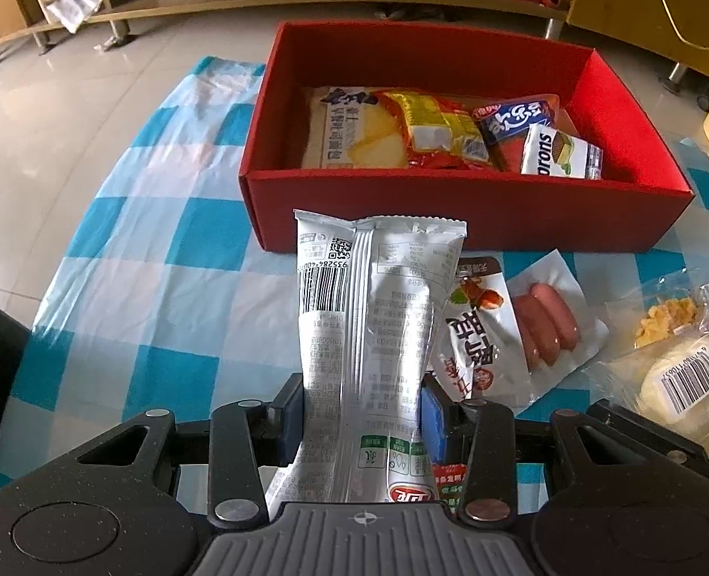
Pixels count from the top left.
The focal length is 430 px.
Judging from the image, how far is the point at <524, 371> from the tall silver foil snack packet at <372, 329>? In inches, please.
4.6

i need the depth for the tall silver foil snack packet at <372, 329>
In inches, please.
5.6

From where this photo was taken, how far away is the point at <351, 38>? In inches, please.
12.0

